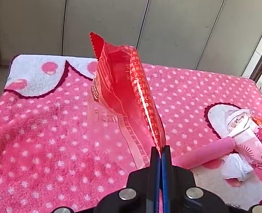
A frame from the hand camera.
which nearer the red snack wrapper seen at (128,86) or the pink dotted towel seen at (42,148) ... the red snack wrapper
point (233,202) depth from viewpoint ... 22 centimeters
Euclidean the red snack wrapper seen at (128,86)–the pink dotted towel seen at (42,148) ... 15 centimeters
